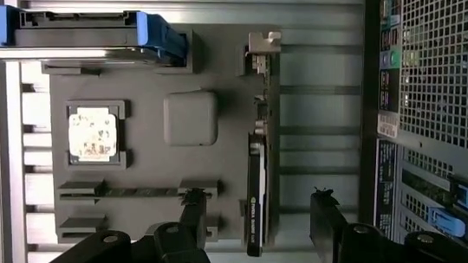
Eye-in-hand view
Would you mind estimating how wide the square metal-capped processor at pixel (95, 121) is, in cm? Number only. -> 4.9
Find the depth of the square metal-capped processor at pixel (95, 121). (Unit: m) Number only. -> 0.309
